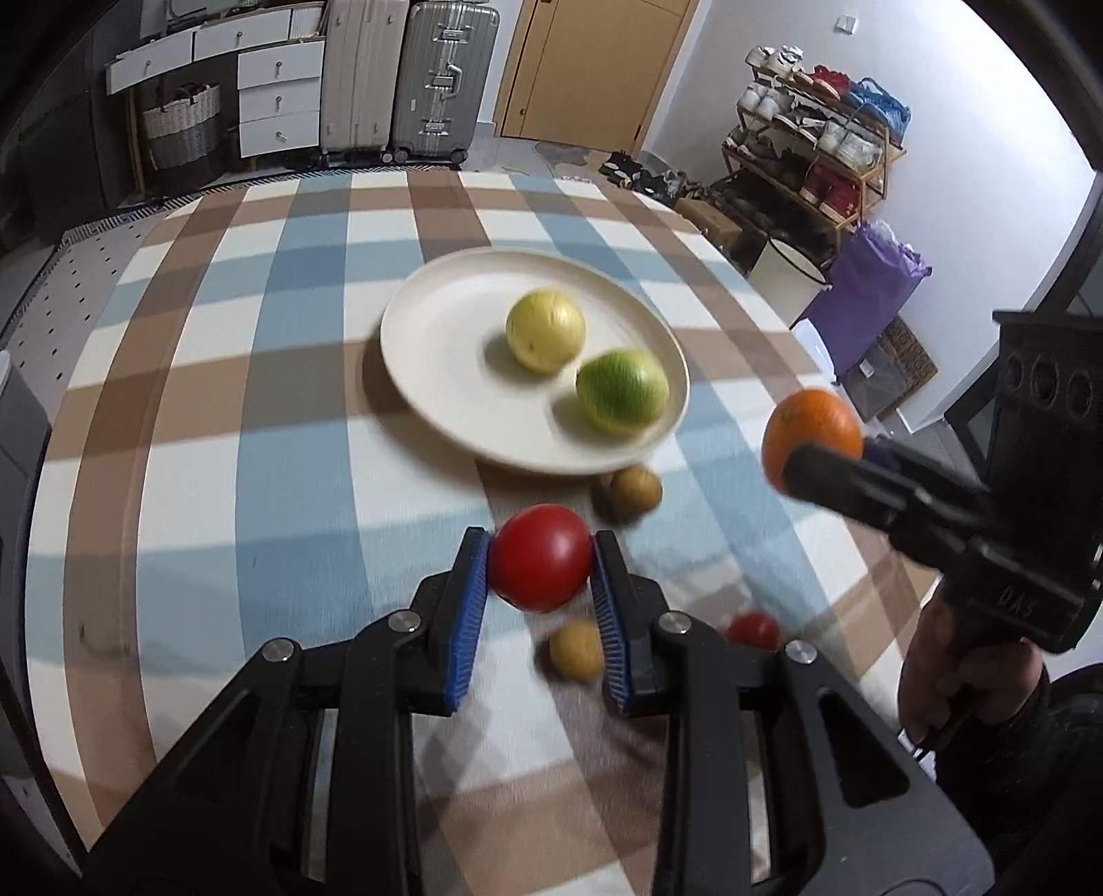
Viewed upside down, would the yellow fruit located at (545, 324) look higher in the photo than the red tomato located at (538, 564)? Answer: no
If the camera's view of one object were obstructed by the other after lining them up, which would be doing the obstructing, the red tomato located at (538, 564) or the yellow fruit located at (545, 324)? Answer: the red tomato
